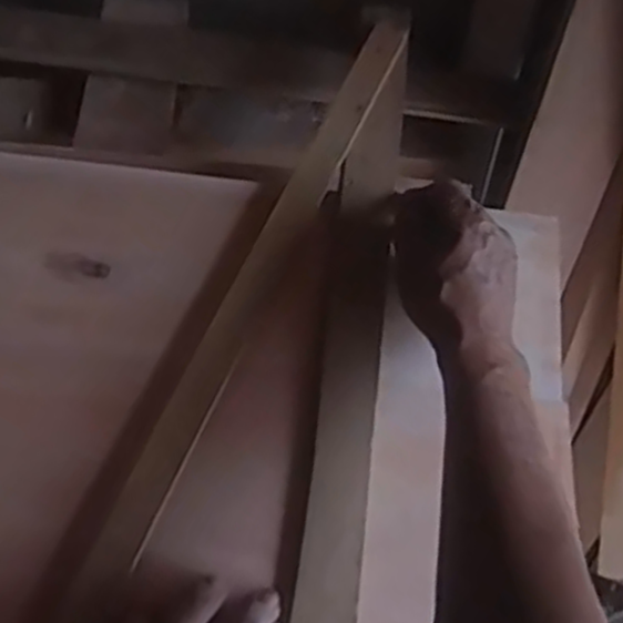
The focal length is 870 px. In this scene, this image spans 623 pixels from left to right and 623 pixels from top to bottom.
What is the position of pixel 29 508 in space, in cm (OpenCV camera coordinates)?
(-17.8, 12.3, 56.8)

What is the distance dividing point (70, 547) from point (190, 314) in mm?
167

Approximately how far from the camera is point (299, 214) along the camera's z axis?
2.086 ft

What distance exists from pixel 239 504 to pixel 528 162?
36.5cm

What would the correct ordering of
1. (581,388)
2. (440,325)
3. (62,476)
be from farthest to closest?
1. (581,388)
2. (62,476)
3. (440,325)

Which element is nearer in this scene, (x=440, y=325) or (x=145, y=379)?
(x=440, y=325)

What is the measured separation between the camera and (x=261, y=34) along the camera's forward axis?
2.914 feet

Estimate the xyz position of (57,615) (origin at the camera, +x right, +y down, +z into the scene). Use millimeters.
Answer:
(-148, 177, 530)

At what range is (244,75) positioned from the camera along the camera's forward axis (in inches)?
29.94

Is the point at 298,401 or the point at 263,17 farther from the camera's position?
the point at 263,17

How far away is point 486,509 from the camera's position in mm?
409

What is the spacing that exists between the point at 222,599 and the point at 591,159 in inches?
17.19

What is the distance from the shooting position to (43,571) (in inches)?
21.66

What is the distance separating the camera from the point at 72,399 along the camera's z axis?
0.59m

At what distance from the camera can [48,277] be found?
62.3cm

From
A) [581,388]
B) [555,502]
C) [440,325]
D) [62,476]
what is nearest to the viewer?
[555,502]

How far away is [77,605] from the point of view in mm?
529

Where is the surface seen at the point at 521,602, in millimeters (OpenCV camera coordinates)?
(86, 119, 362)

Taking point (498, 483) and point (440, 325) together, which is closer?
point (498, 483)

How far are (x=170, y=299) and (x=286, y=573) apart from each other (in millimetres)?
204

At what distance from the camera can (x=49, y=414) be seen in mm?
591

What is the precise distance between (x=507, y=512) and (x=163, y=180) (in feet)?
1.27

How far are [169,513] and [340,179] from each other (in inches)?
10.54
